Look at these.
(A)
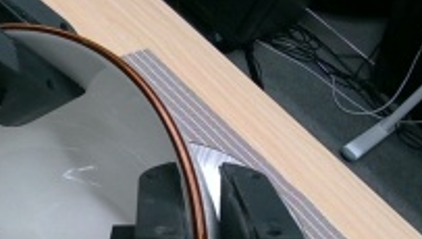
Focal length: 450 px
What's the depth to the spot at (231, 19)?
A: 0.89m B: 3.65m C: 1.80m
C: 1.80m
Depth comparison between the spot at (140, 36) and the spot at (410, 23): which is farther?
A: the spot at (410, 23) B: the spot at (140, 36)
A: the spot at (410, 23)
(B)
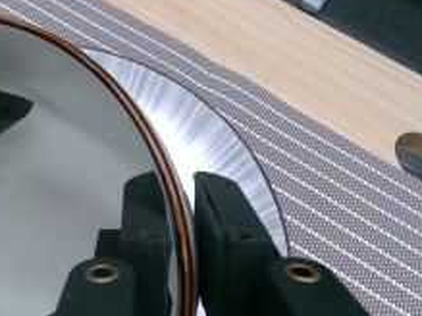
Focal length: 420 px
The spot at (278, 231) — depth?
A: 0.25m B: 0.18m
B: 0.18m
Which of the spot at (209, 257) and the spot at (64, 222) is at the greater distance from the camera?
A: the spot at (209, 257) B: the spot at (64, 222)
B: the spot at (64, 222)
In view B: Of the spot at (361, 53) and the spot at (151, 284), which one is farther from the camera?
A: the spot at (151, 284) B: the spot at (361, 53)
B: the spot at (361, 53)
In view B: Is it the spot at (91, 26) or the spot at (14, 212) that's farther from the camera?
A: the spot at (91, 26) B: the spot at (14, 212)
A: the spot at (91, 26)
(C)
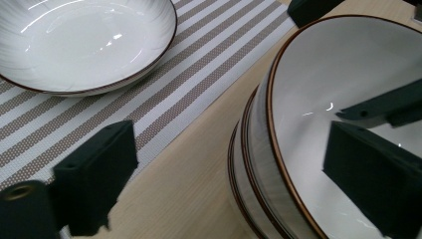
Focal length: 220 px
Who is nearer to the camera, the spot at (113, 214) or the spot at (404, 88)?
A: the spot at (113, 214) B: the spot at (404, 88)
B: the spot at (404, 88)
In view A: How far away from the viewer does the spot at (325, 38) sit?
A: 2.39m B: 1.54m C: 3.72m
A: 2.39m
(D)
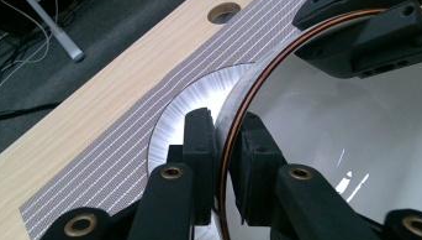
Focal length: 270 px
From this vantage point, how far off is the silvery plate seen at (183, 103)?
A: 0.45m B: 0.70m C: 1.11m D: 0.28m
D: 0.28m
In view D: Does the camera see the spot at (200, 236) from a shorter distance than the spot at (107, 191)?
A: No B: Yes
B: Yes
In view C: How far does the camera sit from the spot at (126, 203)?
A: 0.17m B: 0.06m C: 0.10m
A: 0.17m
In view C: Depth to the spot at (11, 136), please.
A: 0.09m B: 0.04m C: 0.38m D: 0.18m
D: 0.18m
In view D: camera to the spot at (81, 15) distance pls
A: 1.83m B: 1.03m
A: 1.83m
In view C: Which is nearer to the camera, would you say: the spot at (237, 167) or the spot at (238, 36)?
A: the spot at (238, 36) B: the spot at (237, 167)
B: the spot at (237, 167)
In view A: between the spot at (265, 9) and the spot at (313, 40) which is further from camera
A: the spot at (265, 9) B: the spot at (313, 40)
B: the spot at (313, 40)
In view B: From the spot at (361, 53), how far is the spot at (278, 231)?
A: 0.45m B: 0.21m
B: 0.21m
